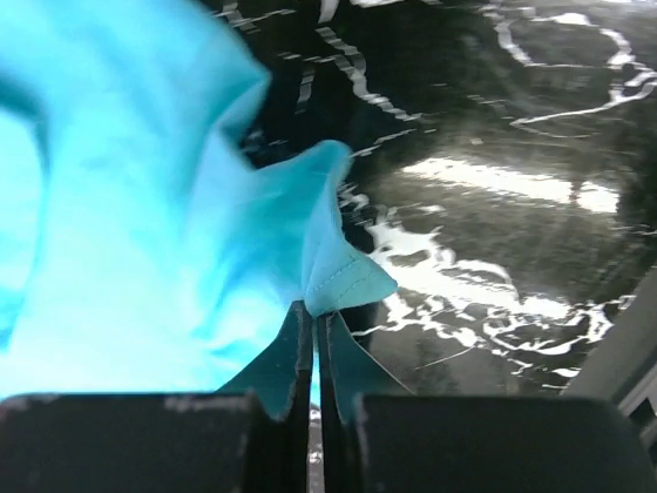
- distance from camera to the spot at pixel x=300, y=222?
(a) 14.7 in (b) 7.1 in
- (b) 7.1 in
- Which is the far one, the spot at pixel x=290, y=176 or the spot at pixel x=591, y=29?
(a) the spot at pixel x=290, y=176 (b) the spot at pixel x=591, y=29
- (a) the spot at pixel x=290, y=176
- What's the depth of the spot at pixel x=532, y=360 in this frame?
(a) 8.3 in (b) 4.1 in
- (a) 8.3 in
